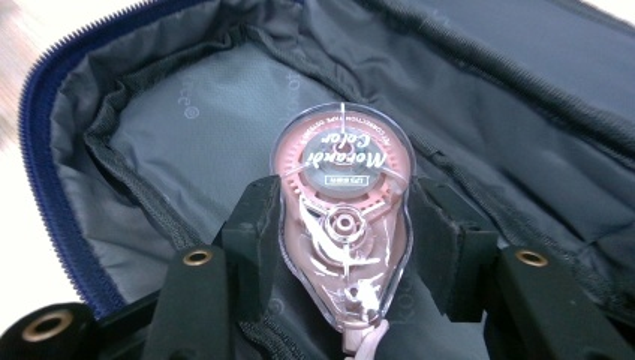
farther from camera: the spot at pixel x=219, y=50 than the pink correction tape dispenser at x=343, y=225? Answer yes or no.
Yes
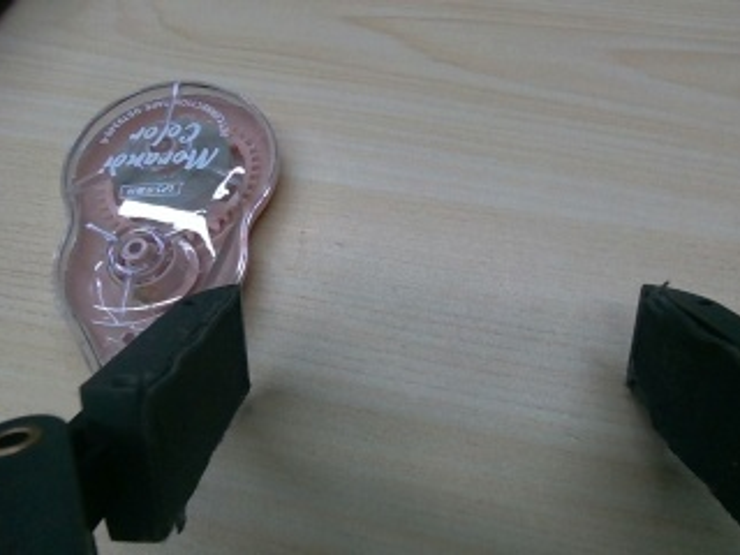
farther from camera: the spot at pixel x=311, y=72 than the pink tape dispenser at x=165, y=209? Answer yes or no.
Yes
